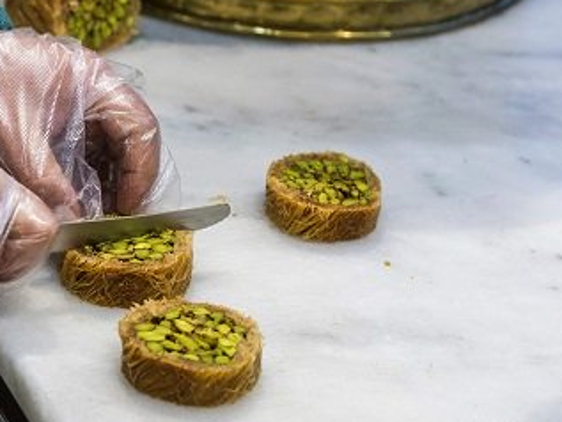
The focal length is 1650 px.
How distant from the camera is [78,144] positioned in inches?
43.9

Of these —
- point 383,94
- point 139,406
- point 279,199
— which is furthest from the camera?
point 383,94

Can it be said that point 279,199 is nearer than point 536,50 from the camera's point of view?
Yes

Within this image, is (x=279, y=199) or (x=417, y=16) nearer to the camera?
(x=279, y=199)

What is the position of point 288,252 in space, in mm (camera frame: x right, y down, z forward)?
(5, 28, 1109)

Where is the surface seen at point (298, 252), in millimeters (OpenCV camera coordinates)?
(12, 28, 1110)

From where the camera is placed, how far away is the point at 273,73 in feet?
4.40

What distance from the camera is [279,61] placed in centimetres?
136

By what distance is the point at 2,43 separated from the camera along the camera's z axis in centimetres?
111

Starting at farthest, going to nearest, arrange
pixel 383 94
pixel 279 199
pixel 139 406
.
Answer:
pixel 383 94 → pixel 279 199 → pixel 139 406

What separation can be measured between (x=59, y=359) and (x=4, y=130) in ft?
0.58

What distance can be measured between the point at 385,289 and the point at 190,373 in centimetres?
20

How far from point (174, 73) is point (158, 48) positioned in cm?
4

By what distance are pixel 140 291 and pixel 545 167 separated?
383 mm

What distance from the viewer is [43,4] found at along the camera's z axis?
4.20 feet

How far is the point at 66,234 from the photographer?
3.40ft

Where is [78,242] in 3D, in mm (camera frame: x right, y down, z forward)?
(-127, 20, 1044)

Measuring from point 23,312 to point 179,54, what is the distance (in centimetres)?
39

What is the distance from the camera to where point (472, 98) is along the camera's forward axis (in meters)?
1.35

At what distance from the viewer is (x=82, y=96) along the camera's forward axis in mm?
1112

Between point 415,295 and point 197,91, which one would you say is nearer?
point 415,295

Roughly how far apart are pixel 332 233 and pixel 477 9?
421mm

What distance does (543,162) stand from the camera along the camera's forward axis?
1264 millimetres
